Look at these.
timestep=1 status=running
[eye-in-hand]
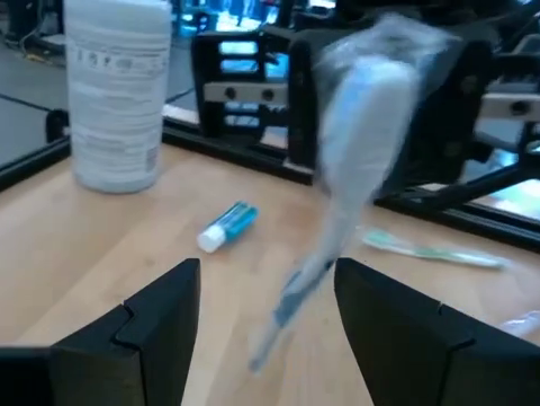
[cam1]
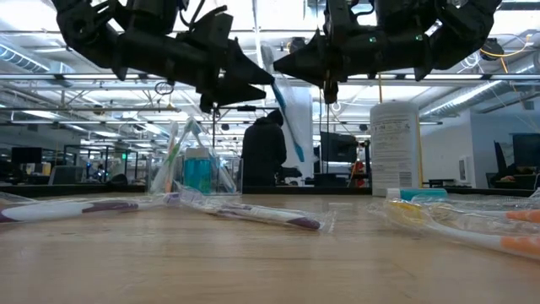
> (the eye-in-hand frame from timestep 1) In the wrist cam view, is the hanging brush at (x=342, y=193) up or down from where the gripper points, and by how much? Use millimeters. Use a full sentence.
In the tool frame, the up-or-down offset from the tool line to the hanging brush at (x=342, y=193) is 26 mm up.
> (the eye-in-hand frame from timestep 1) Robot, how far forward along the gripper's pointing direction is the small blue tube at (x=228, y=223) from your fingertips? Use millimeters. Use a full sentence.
Moving straight along its axis, the tool tip reaches the level of the small blue tube at (x=228, y=223) after 267 mm.
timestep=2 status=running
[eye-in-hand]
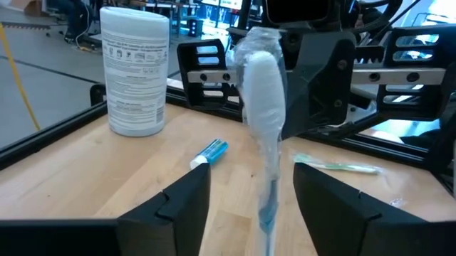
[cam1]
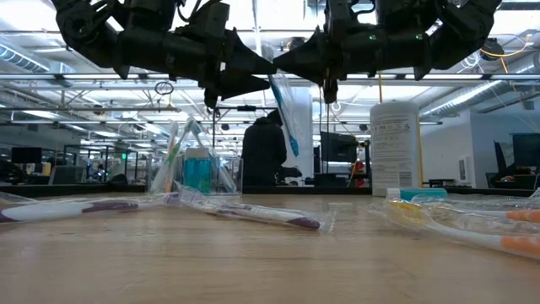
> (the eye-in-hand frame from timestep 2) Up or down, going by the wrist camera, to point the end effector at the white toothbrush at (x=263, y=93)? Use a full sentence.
In the camera picture, the vertical way to aim at the white toothbrush at (x=263, y=93) is up.
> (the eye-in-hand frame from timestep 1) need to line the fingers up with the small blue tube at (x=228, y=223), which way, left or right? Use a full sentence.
To line up with the small blue tube at (x=228, y=223), the gripper must shift left.
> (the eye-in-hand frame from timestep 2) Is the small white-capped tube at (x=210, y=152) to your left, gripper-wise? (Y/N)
Y.
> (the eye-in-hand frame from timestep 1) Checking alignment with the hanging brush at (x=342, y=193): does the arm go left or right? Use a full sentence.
Aligning the TCP with the hanging brush at (x=342, y=193) requires a shift to the right.
